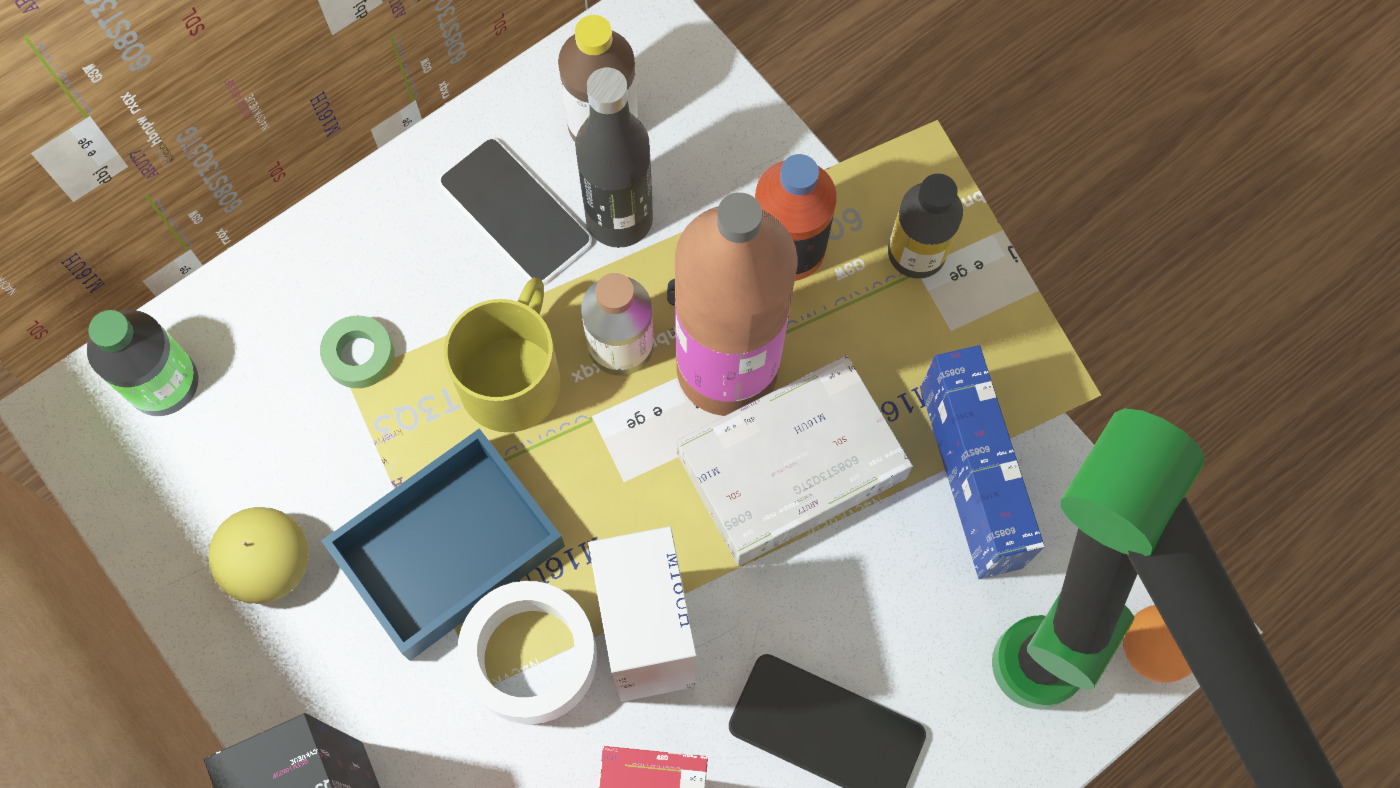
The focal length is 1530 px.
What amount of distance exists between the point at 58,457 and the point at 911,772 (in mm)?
751

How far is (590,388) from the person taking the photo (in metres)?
1.31

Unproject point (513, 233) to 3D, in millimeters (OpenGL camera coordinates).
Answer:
(-164, 141, -1347)

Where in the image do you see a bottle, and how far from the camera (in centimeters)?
[732,303], 107.4 centimeters

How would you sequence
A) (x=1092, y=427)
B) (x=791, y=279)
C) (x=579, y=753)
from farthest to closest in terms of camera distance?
1. (x=1092, y=427)
2. (x=579, y=753)
3. (x=791, y=279)

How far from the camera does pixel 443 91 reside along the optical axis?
1.69m

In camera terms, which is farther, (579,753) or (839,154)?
(839,154)

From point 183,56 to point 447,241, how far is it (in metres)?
0.29

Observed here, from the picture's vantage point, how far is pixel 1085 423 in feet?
7.39

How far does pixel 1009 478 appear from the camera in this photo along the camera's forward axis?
3.942 ft

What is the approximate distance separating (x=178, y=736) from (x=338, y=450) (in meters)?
0.30

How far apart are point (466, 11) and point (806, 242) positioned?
0.54m

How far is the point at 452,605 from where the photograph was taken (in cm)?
124.7

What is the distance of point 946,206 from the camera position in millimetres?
1234

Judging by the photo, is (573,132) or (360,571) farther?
(573,132)

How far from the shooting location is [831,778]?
3.946ft

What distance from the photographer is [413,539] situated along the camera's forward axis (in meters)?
1.26

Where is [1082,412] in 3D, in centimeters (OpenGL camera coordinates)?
(56.4, -2.7, -225.9)
